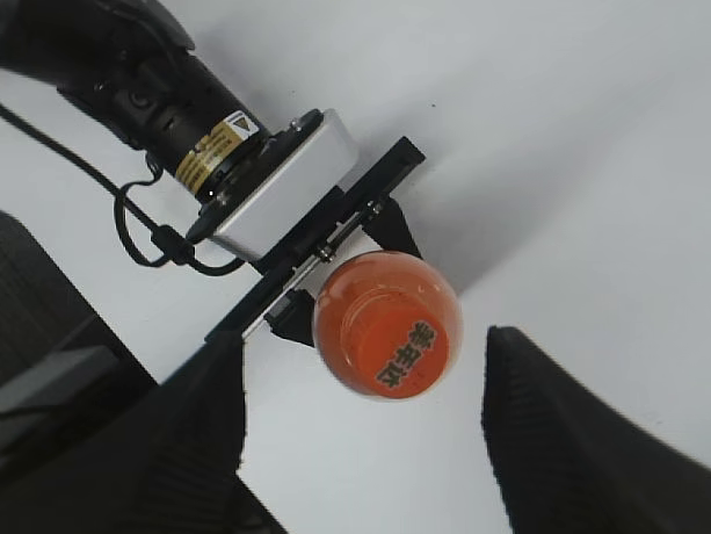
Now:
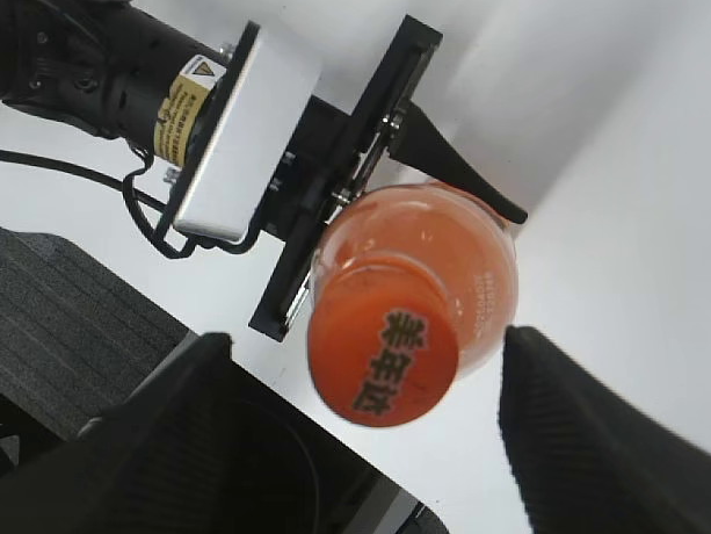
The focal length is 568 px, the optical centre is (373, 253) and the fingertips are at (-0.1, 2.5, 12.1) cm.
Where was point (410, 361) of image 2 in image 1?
[420, 355]
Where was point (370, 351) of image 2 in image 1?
[399, 343]
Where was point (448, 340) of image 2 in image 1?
[444, 348]
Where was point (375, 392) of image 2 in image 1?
[393, 371]
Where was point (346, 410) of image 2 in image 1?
[370, 380]
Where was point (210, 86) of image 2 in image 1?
[244, 137]
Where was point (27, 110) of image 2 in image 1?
[75, 103]
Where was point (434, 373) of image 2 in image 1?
[431, 367]
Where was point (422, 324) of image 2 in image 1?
[433, 334]
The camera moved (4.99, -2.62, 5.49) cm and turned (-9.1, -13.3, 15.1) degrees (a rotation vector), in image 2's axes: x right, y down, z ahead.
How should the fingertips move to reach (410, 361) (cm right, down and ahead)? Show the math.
In image 1: (420, 355)
Lens distortion: small
With the camera's turn undone = (420, 355) rotated by (9.1, 13.3, -15.1) degrees = (569, 233)
Shift in x = 569 - 410 = 159 px
Pixels from centre = 569 - 373 = 196 px
Depth = (focal length × move right - pixels from centre × move ahead) / shift = (568 × 4.99 - 196 × 5.49) / 159 = (2834.32 - 1076.04) / 159 = 1758.28 / 159 = 11.1 cm
Right of the camera = (x - centre x) × depth / focal length = (410 - 373) × 11.1 / 568 = 0.7 cm
Down from the camera = (y - centre y) × depth / focal length = (361 - 253) × 11.1 / 568 = 2.1 cm
Offset = (right, down, depth) - fingertips = (0.7, 2.1, 11.1) - (-0.1, 2.5, 12.1) = (0.8, -0.4, -1.0) cm
Between the fingers? yes
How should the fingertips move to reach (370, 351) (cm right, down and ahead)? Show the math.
In image 1: (399, 343)
Lens distortion: small
With the camera's turn undone = (399, 343) rotated by (9.1, 13.3, -15.1) degrees = (544, 227)
Shift in x = 544 - 370 = 174 px
Pixels from centre = 544 - 373 = 171 px
Depth = (focal length × move right - pixels from centre × move ahead) / shift = (568 × 4.99 - 171 × 5.49) / 174 = (2834.32 - 938.79) / 174 = 1895.53 / 174 = 10.9 cm
Right of the camera = (x - centre x) × depth / focal length = (370 - 373) × 10.9 / 568 = -0.1 cm
Down from the camera = (y - centre y) × depth / focal length = (351 - 253) × 10.9 / 568 = 1.9 cm
Offset = (right, down, depth) - fingertips = (-0.1, 1.9, 10.9) - (-0.1, 2.5, 12.1) = (0.0, -0.6, -1.2) cm
Between the fingers? maybe
